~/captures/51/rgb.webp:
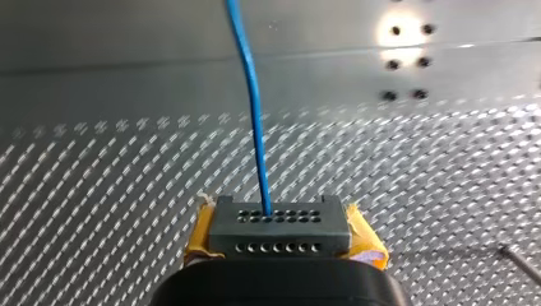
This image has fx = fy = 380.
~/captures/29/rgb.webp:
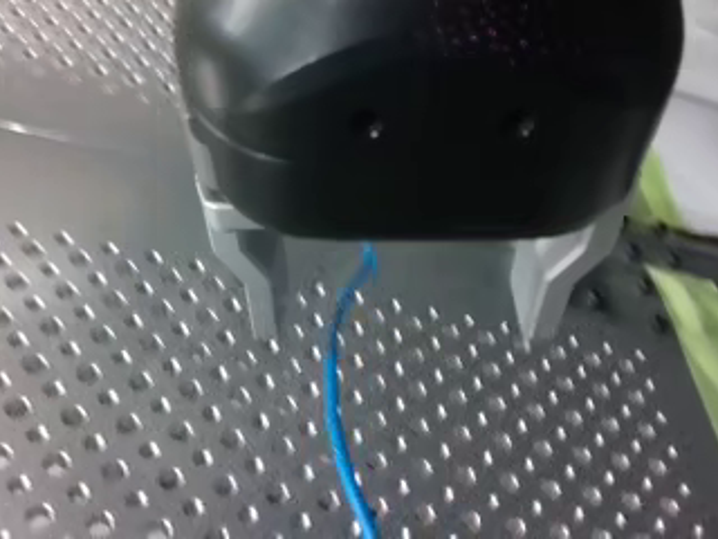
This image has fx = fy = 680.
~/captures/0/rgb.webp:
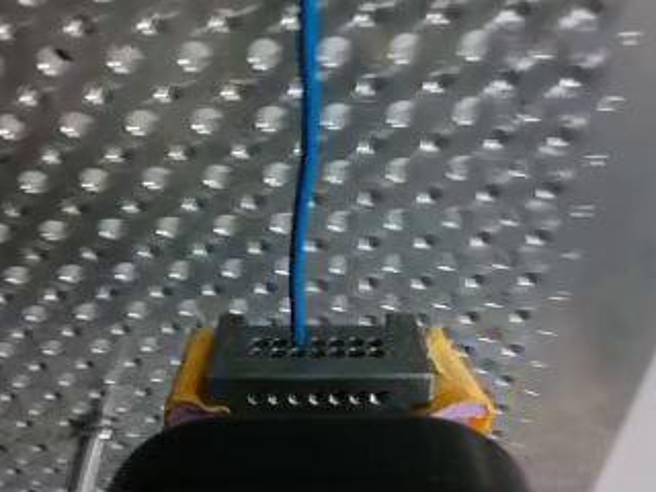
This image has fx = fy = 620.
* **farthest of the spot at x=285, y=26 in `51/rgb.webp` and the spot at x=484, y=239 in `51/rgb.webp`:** the spot at x=484, y=239 in `51/rgb.webp`
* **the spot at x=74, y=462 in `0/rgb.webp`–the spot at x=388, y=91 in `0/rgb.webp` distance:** 24.2 cm
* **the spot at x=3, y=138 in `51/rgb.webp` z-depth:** 37.7 cm
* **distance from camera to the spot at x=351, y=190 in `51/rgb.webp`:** 41.8 cm
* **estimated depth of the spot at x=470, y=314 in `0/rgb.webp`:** 25.3 cm
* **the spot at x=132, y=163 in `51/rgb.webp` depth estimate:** 39.3 cm
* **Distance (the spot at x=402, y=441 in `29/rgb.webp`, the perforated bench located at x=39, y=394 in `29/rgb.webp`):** 14.8 cm
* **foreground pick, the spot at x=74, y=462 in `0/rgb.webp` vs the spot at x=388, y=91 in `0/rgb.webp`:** the spot at x=388, y=91 in `0/rgb.webp`
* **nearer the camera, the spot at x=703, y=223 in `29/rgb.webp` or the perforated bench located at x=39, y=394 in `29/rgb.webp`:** the perforated bench located at x=39, y=394 in `29/rgb.webp`
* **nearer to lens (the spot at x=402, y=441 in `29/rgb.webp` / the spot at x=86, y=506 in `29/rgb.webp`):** the spot at x=86, y=506 in `29/rgb.webp`
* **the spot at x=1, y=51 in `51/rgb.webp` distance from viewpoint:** 35.1 cm
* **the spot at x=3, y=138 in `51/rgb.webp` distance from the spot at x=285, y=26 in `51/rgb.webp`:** 29.5 cm
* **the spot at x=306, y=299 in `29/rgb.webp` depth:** 33.1 cm
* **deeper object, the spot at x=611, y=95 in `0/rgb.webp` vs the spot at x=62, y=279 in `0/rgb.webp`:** the spot at x=62, y=279 in `0/rgb.webp`
